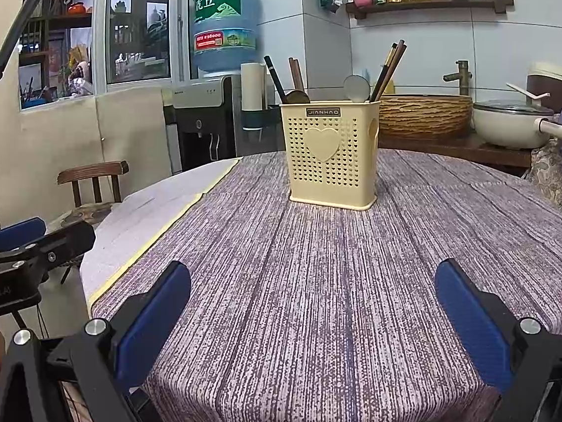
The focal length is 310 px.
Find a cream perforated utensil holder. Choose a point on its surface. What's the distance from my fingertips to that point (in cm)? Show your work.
Where the fingertips would meet: pixel (314, 259), depth ≈ 12.9 cm
Cream perforated utensil holder: pixel (329, 138), depth ≈ 42.9 cm
Forward = object depth - fingertip depth = 42.9 - 12.9 = 30.0 cm
Right of the fingertips ≈ 2.3 cm
Down from the fingertips ≈ -8.9 cm
Distance = √(forward² + right² + down²) = √(30.0² + 2.3² + (-8.9)²) = 31.4 cm
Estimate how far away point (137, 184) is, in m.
1.058
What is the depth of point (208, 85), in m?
0.999
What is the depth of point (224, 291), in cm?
26.5
